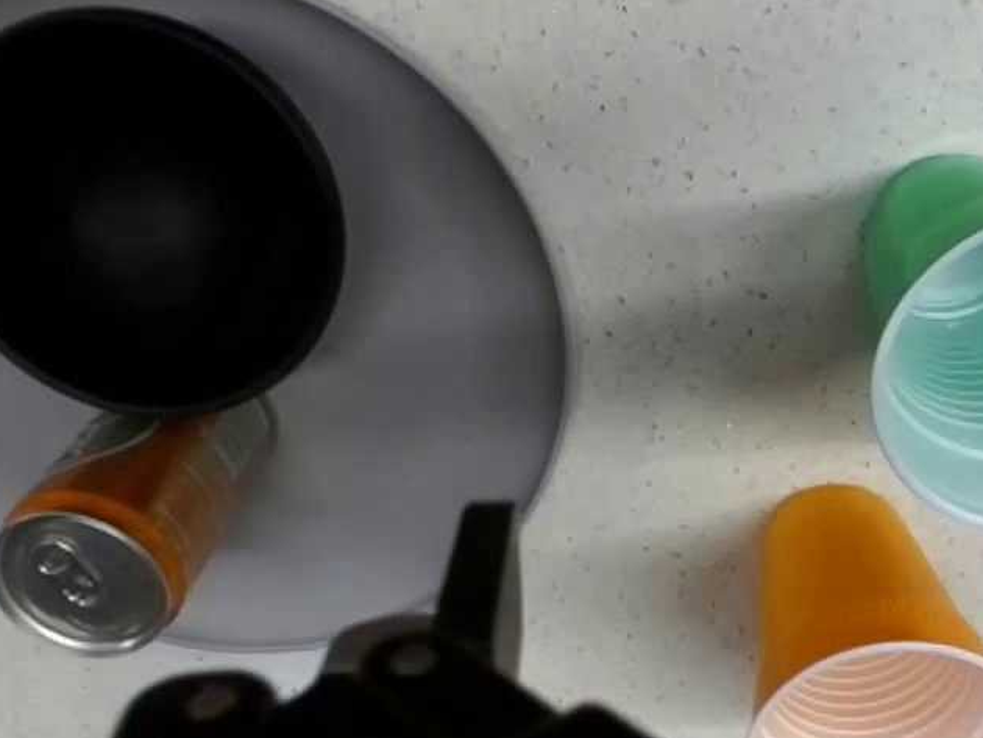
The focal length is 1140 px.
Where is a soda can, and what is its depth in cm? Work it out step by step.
Pixel: (99, 554)
Opposite edges: (54, 462), (211, 552)
Apparent size = √((211 - 54)² + (552 - 462)²) = 181 px
Actual size ≈ 5.6 cm
Distance from the camera = focal length · actual size / apparent size = 1140 · 5.6 / 181 = 35.3 cm
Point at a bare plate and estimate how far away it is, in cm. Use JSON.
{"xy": [418, 403], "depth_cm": 42.7}
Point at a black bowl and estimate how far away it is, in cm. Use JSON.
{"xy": [127, 195], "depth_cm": 37.8}
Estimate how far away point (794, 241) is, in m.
0.400
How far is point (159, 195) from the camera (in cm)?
38.0
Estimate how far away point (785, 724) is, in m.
0.401
